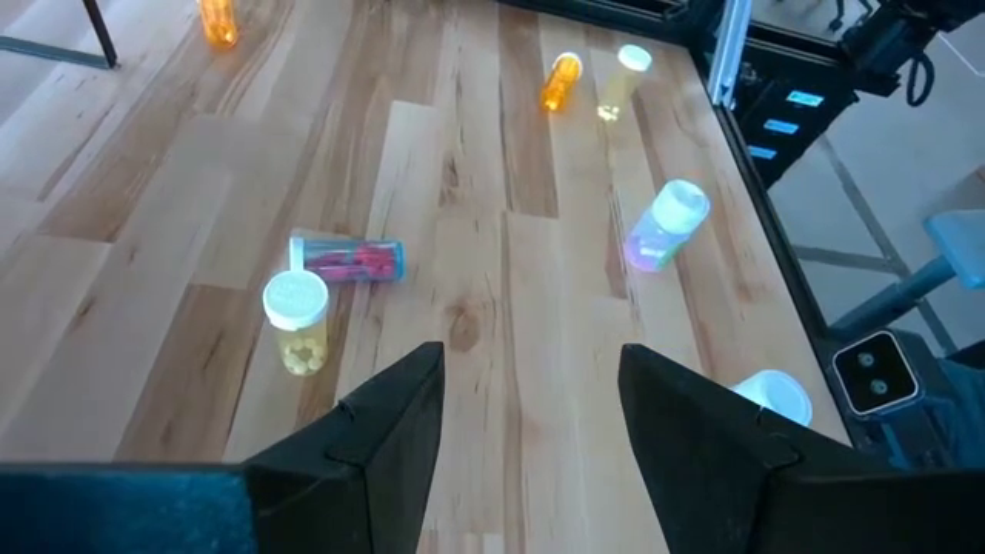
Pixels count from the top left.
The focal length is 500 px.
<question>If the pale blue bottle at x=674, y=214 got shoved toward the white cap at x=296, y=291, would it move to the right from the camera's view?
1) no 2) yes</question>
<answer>1) no</answer>
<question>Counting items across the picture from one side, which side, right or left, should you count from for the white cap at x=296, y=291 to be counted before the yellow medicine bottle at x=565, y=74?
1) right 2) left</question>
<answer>2) left</answer>
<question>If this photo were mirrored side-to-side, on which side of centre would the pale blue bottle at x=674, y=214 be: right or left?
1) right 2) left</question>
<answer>2) left</answer>
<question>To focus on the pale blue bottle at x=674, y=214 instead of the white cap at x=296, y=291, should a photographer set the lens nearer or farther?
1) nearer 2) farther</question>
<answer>2) farther</answer>
